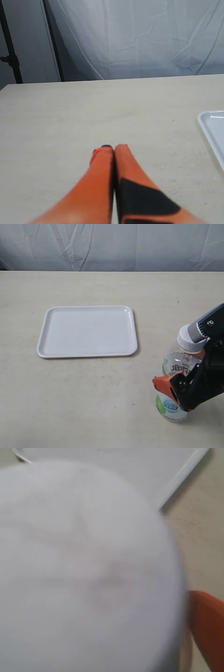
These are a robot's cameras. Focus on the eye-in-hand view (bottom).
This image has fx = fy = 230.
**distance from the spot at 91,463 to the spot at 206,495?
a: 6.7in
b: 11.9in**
a

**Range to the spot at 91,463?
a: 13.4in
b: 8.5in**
a

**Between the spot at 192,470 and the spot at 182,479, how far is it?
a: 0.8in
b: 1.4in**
a

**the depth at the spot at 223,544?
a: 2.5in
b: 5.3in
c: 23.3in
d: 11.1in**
d

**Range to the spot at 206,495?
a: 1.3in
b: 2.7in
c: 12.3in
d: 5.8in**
c

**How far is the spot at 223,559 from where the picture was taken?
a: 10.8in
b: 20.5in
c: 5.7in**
a

